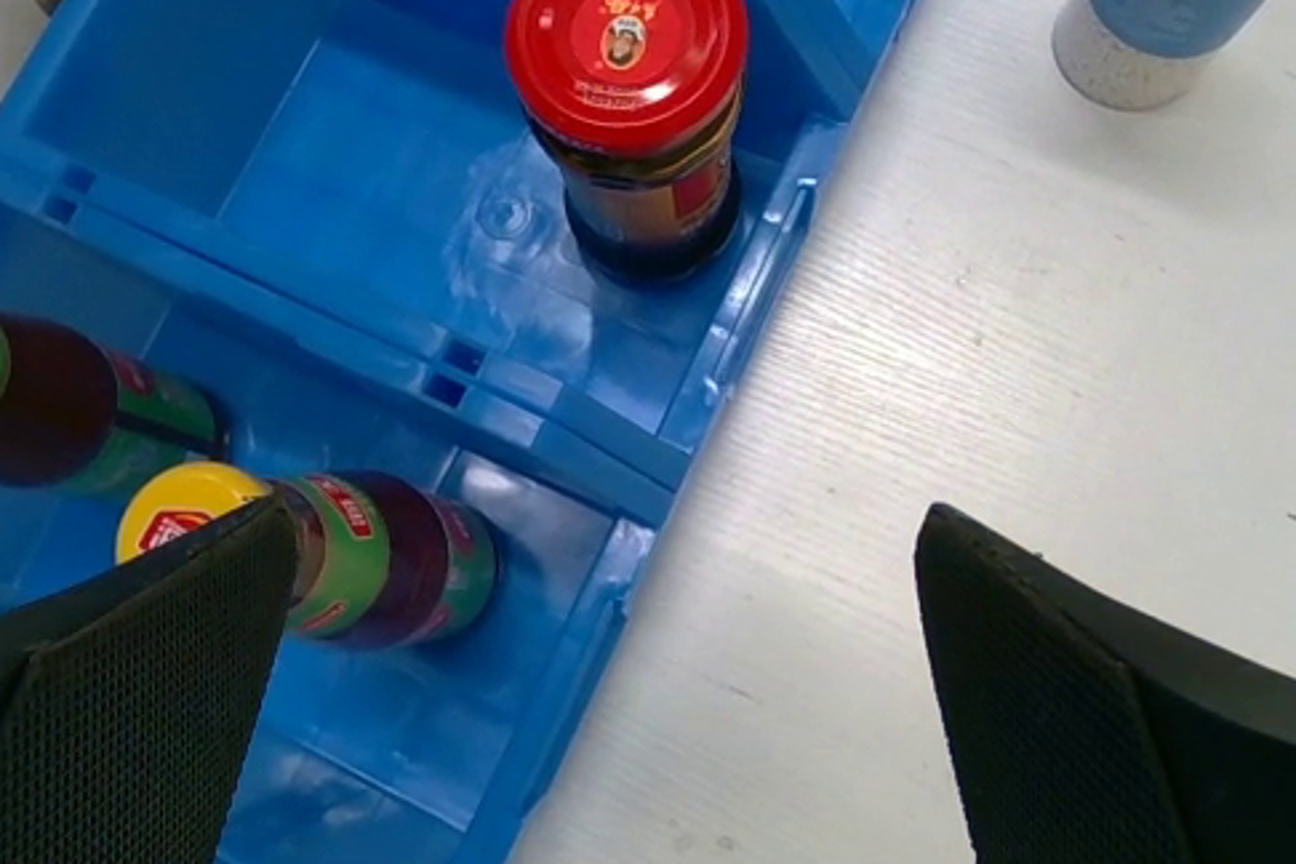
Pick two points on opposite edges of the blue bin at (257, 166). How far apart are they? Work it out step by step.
Physical size ≈ 24.5 cm
Opposite edges: (33, 56), (733, 383)
Size in the image = √((733 − 33)² + (383 − 56)²) = 773 px
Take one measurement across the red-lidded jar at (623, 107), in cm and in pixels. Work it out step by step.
Physical size ≈ 6.0 cm
Opposite edges: (539, 140), (745, 60)
Size in the image = √((745 − 539)² + (140 − 60)²) = 221 px
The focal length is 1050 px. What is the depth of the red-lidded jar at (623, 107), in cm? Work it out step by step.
Distance = focal length × physical size ÷ size in the image = 1050 × 6.0 ÷ 221 = 28.5 cm
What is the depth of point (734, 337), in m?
0.352
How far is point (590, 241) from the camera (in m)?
0.381
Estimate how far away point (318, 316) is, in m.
0.300
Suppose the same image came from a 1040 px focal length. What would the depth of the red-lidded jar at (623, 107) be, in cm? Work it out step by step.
Distance = focal length × physical size ÷ size in the image = 1040 × 6.0 ÷ 221 = 28.2 cm
